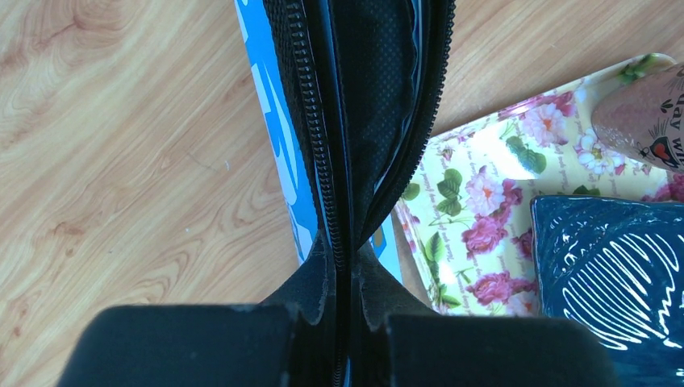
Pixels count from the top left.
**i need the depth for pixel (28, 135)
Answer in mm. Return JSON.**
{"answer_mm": 263}

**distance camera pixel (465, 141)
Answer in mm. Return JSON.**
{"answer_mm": 259}

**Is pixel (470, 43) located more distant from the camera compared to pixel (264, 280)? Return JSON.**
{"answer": false}

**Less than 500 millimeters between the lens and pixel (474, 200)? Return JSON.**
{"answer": true}

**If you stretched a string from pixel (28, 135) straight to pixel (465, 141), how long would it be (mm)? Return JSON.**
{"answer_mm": 331}

